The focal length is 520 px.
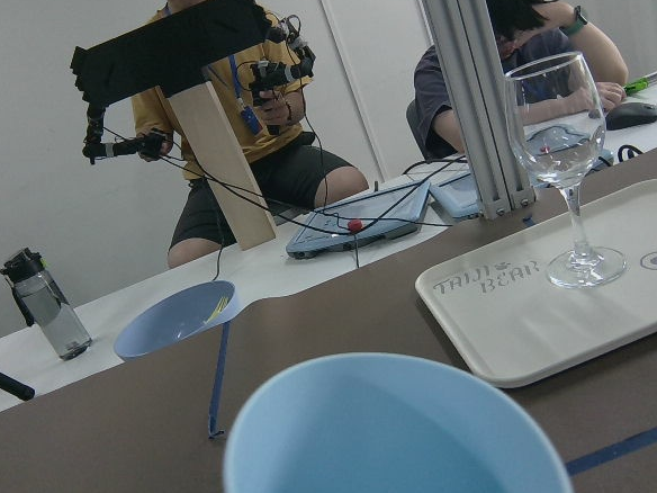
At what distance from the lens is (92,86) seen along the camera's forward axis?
112.6 cm

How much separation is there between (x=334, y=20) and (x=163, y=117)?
100.2 centimetres

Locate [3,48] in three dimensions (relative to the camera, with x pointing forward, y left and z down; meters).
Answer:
(2.165, 1.339, -0.816)

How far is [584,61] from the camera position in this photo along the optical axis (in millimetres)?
415

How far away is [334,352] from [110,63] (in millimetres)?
894

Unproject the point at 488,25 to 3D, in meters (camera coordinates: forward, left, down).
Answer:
(0.588, -0.181, -0.249)

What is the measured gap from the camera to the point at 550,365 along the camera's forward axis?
1.260 ft

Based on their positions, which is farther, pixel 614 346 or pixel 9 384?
pixel 9 384

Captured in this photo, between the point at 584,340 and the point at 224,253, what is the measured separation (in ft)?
3.340

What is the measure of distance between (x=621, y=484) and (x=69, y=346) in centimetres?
102.5

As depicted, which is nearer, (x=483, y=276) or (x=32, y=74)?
(x=483, y=276)

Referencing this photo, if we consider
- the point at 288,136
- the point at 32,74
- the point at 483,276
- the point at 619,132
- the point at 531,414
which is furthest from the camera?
the point at 32,74

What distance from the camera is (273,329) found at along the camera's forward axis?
0.627 meters

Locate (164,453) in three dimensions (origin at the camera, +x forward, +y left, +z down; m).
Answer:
(0.489, 0.152, 0.193)

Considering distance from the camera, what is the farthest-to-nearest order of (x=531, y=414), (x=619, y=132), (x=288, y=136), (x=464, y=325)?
(x=288, y=136), (x=619, y=132), (x=464, y=325), (x=531, y=414)

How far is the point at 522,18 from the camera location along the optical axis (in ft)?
4.121

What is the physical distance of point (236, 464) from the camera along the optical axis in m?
0.165

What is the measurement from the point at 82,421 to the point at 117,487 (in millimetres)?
161

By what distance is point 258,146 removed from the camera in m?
1.590

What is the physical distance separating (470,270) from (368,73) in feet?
6.601

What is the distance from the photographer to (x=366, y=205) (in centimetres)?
114.4

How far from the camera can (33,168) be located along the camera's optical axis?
7.580ft

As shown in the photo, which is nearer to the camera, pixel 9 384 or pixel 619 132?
pixel 9 384
